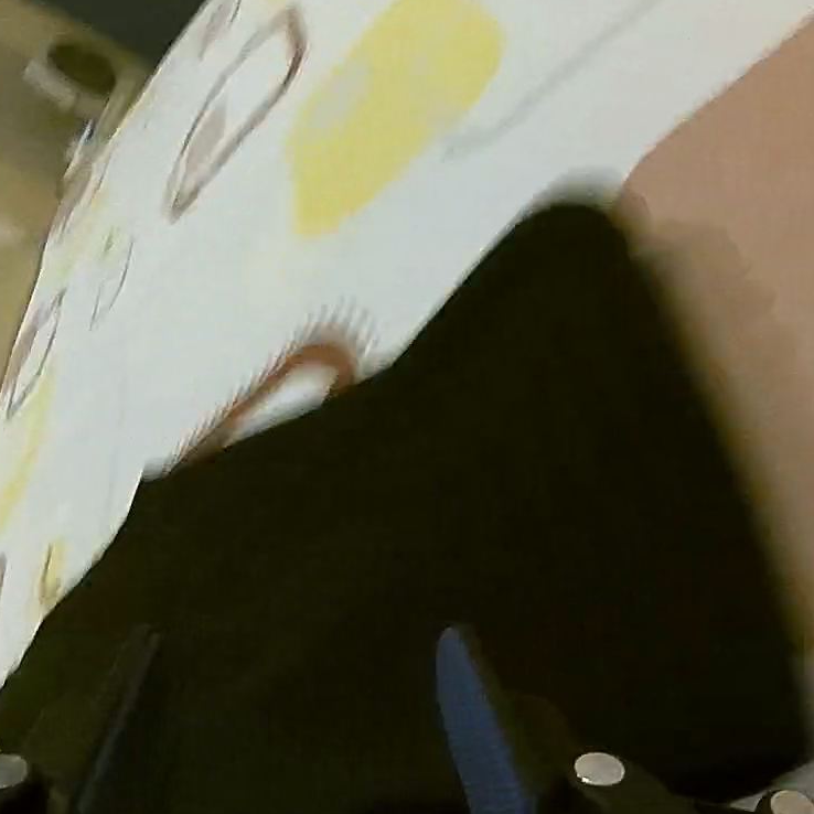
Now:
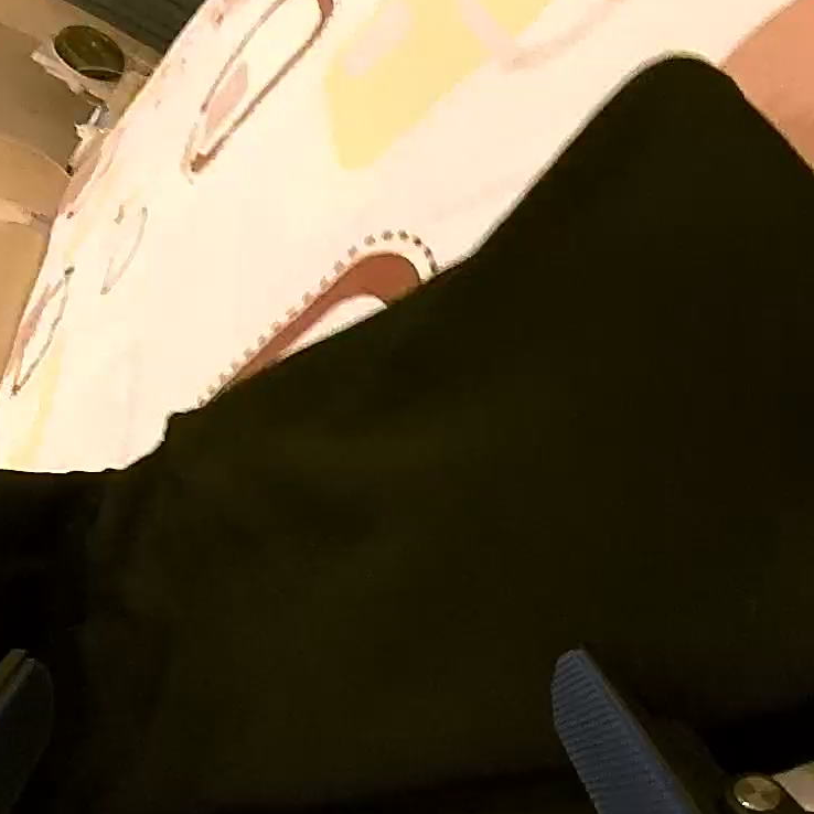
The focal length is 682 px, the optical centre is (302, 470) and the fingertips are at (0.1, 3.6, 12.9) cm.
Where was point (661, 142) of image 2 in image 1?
[549, 279]
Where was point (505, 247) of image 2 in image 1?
[420, 360]
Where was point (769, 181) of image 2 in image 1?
[627, 332]
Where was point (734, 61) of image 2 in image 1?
[644, 167]
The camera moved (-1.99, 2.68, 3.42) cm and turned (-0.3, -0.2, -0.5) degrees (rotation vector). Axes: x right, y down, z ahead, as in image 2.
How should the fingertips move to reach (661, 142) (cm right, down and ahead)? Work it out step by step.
In image 1: (549, 279)
Lens distortion: too large to triangulate
Depth ~ 13.1 cm
Right of the camera ~ 8.5 cm
Down from the camera ~ -7.7 cm
From the fingertips = (right, down, depth) - fingertips = (8.5, -7.7, 13.1) - (0.1, 3.6, 12.9) = (8.4, -11.3, 0.2) cm
Between the fingers? no
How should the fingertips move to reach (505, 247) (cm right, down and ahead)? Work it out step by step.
In image 1: (420, 360)
Lens distortion: too large to triangulate
Depth ~ 16.7 cm
Right of the camera ~ 5.4 cm
Down from the camera ~ -5.9 cm
From the fingertips = (right, down, depth) - fingertips = (5.4, -5.9, 16.7) - (0.1, 3.6, 12.9) = (5.3, -9.5, 3.8) cm
Between the fingers? no
